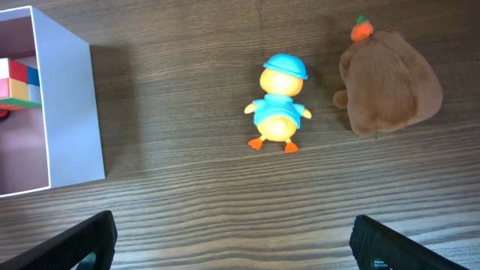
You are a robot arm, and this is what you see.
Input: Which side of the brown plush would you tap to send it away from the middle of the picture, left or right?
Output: left
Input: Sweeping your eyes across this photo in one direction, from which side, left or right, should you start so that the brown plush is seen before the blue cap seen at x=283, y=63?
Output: right
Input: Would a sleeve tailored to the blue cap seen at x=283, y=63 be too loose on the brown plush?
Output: no
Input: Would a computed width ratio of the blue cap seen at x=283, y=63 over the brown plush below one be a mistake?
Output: no
